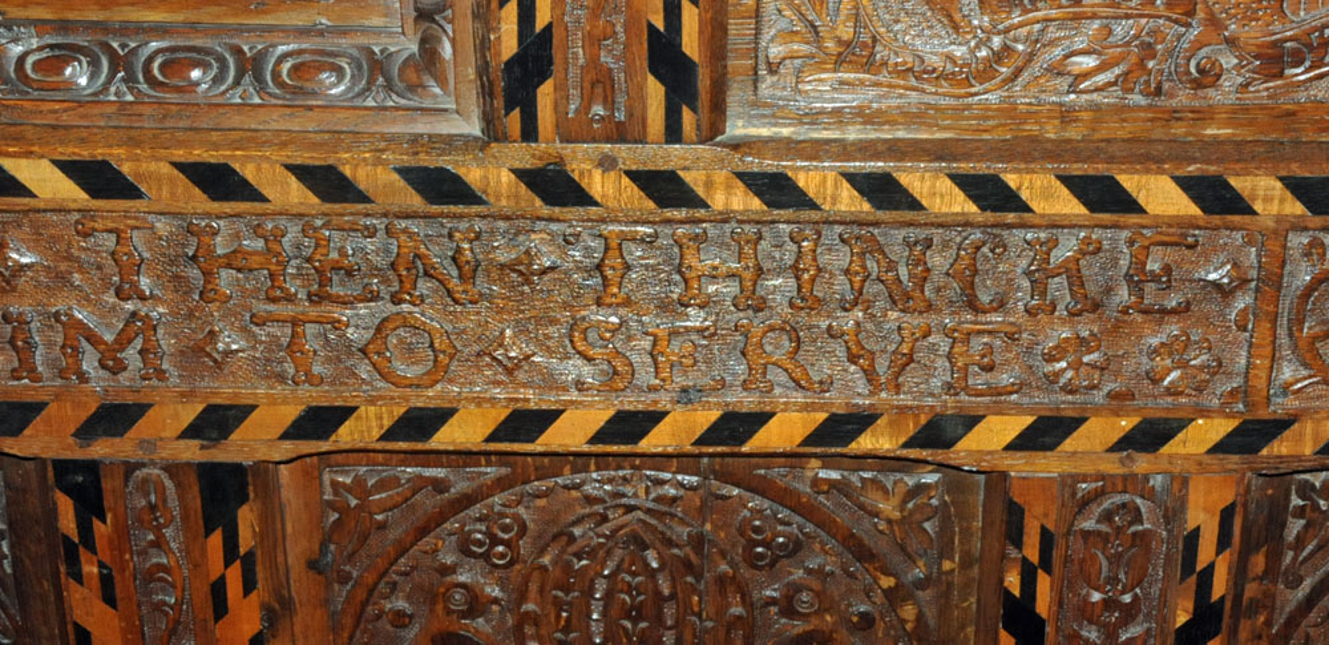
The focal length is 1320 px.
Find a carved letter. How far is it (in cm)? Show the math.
Position in the image: (110, 346)
Edge pixels: (64, 341), (164, 353)
Span in the image = √((164 − 64)² + (353 − 341)²) = 101 px
Real span ≈ 5.0 cm
Distance from the camera = focal length × real span ÷ span in the image = 1320 × 5.0 ÷ 101 = 65.3 cm
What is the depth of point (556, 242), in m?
0.645
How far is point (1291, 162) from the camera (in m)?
0.626
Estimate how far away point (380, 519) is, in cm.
69.4
